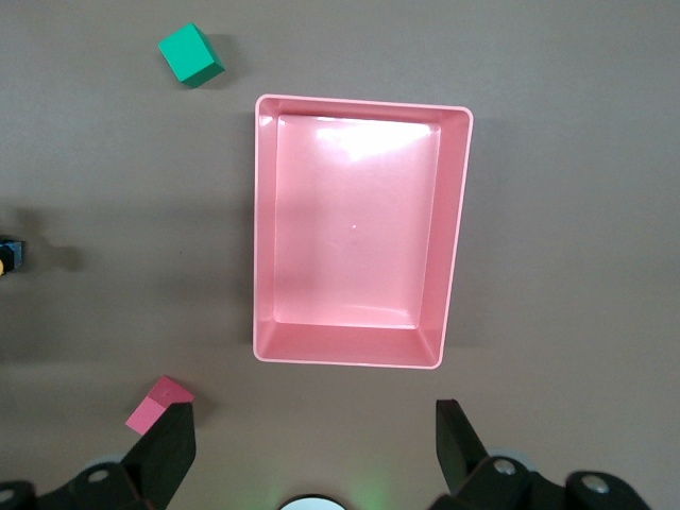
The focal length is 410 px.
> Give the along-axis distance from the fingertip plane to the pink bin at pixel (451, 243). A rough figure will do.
13 inches.
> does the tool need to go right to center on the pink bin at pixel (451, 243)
Yes.
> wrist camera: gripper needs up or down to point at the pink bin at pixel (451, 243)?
Up.
